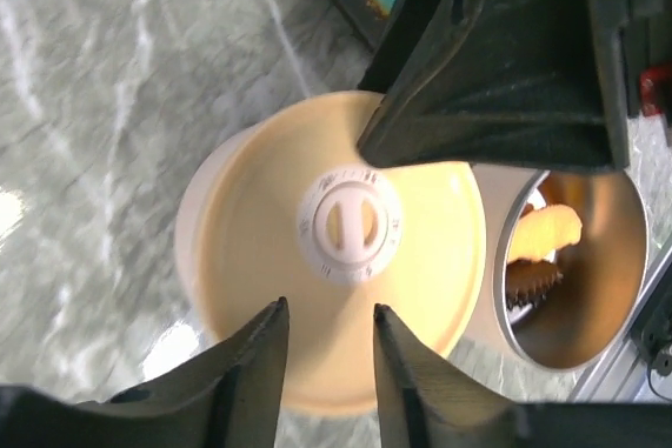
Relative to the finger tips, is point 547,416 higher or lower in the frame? Lower.
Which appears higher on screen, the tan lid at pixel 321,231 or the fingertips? The tan lid at pixel 321,231.
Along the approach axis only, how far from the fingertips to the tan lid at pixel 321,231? 3 centimetres.
